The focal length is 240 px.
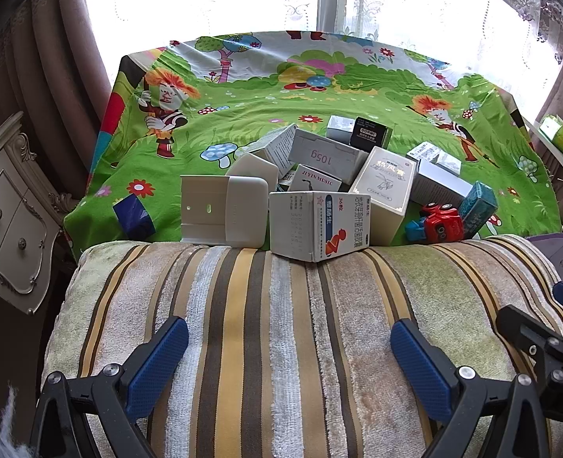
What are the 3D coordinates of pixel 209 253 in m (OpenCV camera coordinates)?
(-0.049, 0.016, 0.158)

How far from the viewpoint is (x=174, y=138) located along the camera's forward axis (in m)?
0.329

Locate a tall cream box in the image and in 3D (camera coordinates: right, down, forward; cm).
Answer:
(384, 189), at (9.0, -3.6, 19.7)

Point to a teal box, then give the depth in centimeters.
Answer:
(479,207), 17.8 centimeters

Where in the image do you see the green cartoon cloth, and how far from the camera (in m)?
(254, 106), 0.423 m

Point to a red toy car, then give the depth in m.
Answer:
[439,223], 0.189 m

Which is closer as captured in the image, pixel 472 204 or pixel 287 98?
pixel 472 204

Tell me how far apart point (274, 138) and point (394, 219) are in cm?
14.6

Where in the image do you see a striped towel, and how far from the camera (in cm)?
(286, 331), 9.9 cm

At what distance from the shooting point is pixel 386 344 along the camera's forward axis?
0.296 feet

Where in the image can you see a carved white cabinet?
[6,213]

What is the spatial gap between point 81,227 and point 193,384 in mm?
252

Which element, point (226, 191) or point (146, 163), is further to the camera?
point (146, 163)

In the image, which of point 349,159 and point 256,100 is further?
point 256,100

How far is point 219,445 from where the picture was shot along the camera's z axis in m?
0.060

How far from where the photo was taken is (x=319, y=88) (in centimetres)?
48.9

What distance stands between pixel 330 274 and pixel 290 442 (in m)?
0.088

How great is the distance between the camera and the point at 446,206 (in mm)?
193

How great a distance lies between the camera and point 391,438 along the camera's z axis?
5.5cm

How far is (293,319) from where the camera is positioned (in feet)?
0.341

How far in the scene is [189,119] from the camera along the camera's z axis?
15.61 inches

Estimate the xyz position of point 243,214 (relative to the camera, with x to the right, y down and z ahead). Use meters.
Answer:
(-0.032, -0.013, 0.202)

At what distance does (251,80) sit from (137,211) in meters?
0.437
